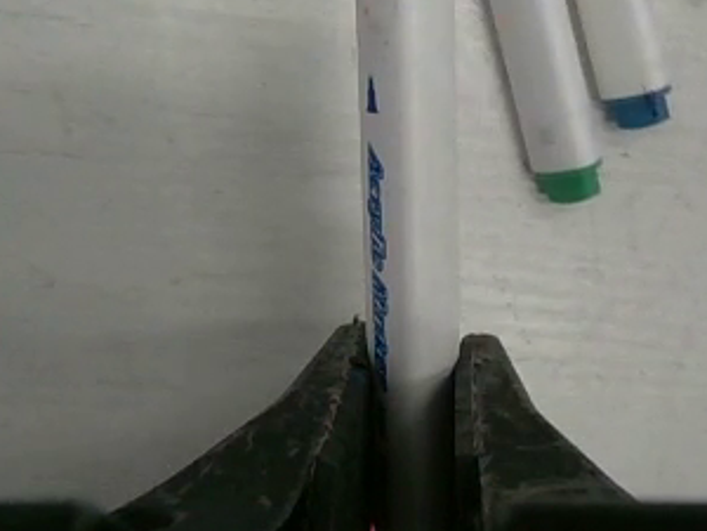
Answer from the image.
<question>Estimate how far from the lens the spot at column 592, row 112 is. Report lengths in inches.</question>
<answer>Roughly 6.7 in.</answer>
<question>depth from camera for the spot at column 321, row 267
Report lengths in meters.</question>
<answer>Roughly 0.166 m.</answer>
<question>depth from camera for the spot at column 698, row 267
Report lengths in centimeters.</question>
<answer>Roughly 18.0 cm.</answer>
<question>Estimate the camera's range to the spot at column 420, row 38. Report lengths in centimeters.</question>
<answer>Roughly 11.2 cm.</answer>
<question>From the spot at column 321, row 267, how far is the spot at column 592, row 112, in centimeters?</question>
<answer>Roughly 5.8 cm.</answer>
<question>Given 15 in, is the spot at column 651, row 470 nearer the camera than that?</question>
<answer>Yes.</answer>
